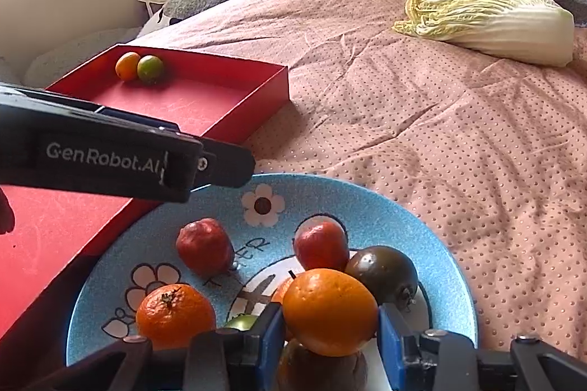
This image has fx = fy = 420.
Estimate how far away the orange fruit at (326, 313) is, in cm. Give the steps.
Real size ≈ 2.7 cm
Endpoints: (300, 340), (359, 281)
Size in the image = sqrt((359 - 300)^2 + (340 - 281)^2) = 83 px
Distance from the camera = focal length * real size / size in the image = 420 * 2.7 / 83 = 13.7 cm
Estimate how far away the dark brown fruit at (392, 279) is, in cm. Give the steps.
Real size ≈ 3.6 cm
Endpoints: (361, 250), (413, 299)
Size in the image = sqrt((413 - 361)^2 + (299 - 250)^2) = 71 px
Distance from the camera = focal length * real size / size in the image = 420 * 3.6 / 71 = 21.3 cm
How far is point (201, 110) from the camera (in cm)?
35.5
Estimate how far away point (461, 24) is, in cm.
40.1
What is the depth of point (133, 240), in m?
0.225
